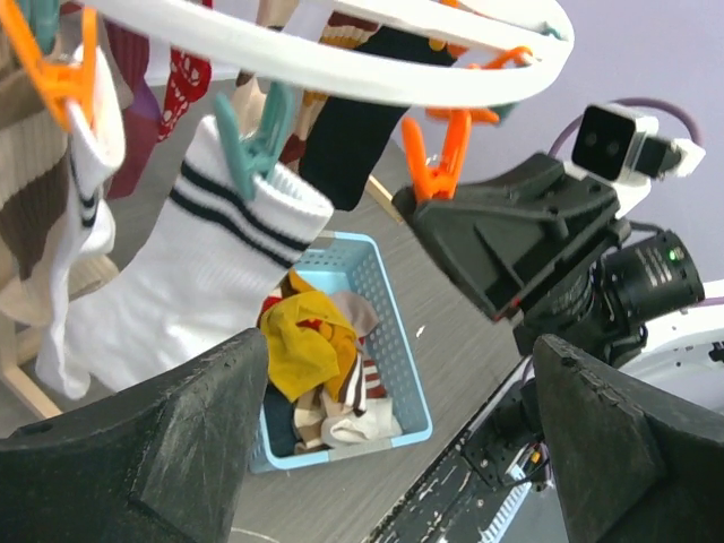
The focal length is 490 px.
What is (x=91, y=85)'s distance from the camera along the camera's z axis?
0.20 m

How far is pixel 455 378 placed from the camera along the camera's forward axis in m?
0.76

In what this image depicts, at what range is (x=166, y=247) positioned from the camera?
0.26 meters

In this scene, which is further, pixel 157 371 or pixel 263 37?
pixel 157 371

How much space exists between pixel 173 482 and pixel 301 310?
489 millimetres

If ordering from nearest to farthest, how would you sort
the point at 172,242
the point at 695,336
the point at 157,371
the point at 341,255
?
the point at 172,242 < the point at 157,371 < the point at 695,336 < the point at 341,255

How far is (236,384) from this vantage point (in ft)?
0.40

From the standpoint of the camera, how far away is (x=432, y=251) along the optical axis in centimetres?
23.7

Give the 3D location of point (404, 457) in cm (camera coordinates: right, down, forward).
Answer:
(5.7, 24.8, 64.4)

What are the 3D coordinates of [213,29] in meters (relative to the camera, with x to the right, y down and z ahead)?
(-0.047, -0.077, 0.160)

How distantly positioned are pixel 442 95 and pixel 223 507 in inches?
6.13

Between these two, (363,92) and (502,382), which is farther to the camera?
(502,382)

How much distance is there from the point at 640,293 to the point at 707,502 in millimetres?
283

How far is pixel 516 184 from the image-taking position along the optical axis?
0.887 ft

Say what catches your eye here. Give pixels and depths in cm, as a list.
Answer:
- teal clip (248, 140): 20.6 cm

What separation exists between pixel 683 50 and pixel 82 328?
0.79 m

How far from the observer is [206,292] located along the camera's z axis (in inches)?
10.41

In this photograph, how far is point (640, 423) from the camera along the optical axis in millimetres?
73
